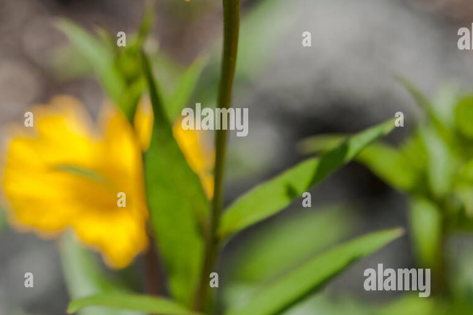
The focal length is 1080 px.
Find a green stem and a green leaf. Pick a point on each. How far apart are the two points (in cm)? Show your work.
Green stem: at (216, 206), depth ~ 21.0 cm
Green leaf: at (174, 201), depth ~ 21.9 cm
Offset in the image plane ~ 0.9 cm
Depth offset = 21.9 - 21.0 = 0.9 cm
Total distance = sqrt(offset in the image plane**2 + depth offset**2) = sqrt(0.9**2 + 0.9**2) = 1.3 cm
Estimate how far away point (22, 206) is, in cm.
30.9
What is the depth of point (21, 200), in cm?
31.1
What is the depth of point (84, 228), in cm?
30.2
